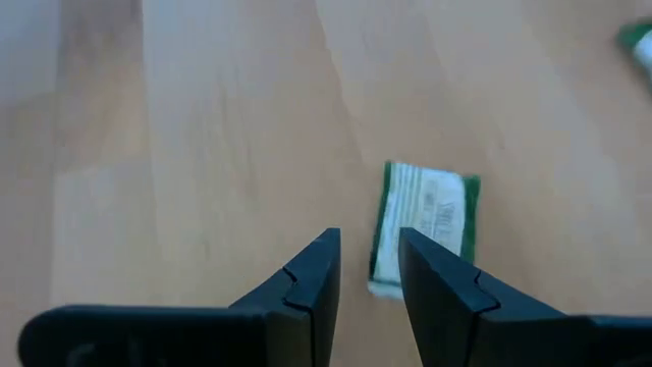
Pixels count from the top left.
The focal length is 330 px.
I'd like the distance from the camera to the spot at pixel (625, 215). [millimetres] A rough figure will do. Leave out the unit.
124
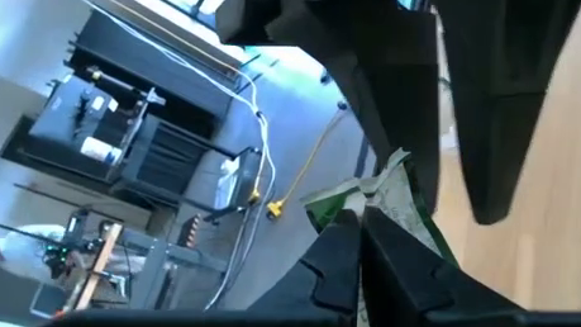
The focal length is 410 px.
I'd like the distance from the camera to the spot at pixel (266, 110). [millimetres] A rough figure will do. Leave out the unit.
3554
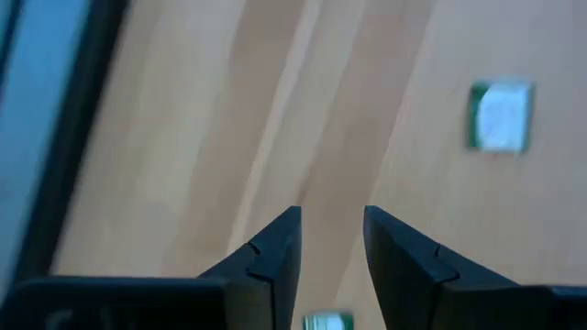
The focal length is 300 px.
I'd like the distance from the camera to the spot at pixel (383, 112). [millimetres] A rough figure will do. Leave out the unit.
223
